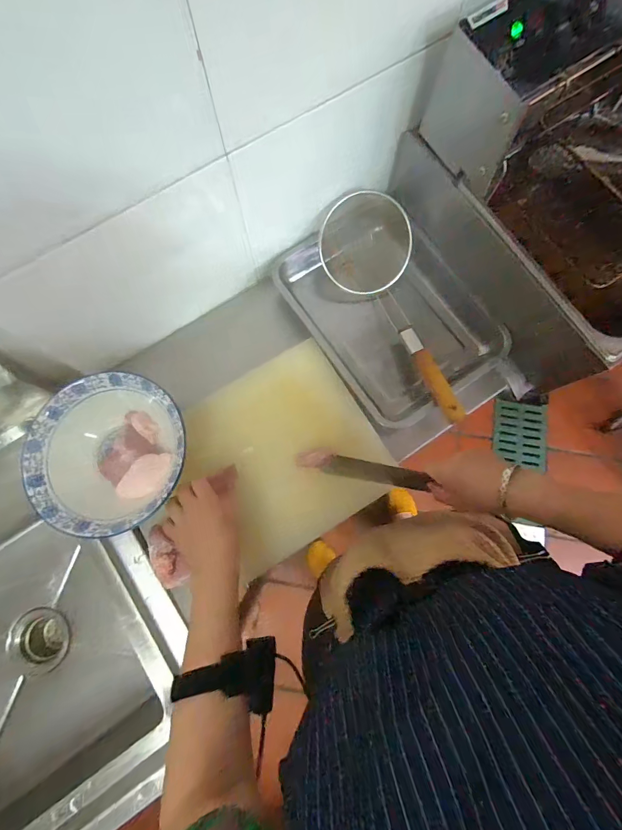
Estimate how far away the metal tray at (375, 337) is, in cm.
62.1
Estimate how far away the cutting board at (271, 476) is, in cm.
55.6
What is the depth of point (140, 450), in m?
0.505
